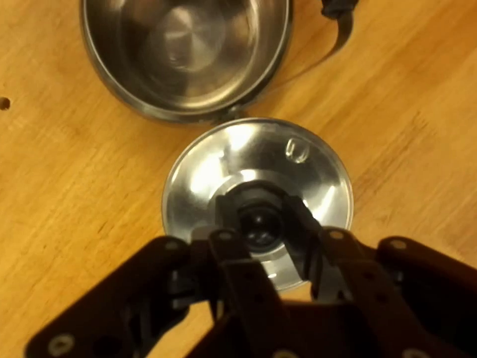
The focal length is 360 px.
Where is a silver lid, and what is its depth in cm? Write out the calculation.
Pixel: (251, 149)
Opposite edges: (165, 184), (345, 169)
Span in pixels = √((345 − 165)² + (184 − 169)²) = 181 px
Real span ≈ 9.1 cm
Distance from the camera = focal length × real span ÷ span in pixels = 360 × 9.1 ÷ 181 = 18.1 cm
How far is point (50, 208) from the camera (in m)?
0.27
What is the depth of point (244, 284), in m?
0.09
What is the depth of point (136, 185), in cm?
26.8
